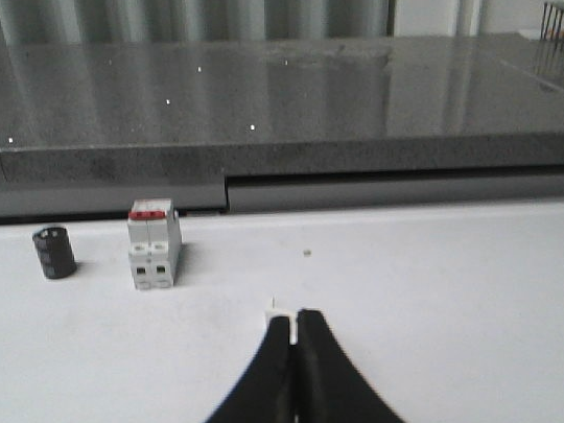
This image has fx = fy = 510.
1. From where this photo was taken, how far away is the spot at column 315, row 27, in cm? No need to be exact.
about 103 centimetres
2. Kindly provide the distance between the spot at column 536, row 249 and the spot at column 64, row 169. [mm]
about 506 millimetres
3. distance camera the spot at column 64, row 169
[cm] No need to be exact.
about 56 centimetres
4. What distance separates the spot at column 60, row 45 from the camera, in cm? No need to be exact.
about 101 centimetres
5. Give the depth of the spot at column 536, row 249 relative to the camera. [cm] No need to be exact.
about 54 centimetres
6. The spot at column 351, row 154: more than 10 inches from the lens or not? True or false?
true
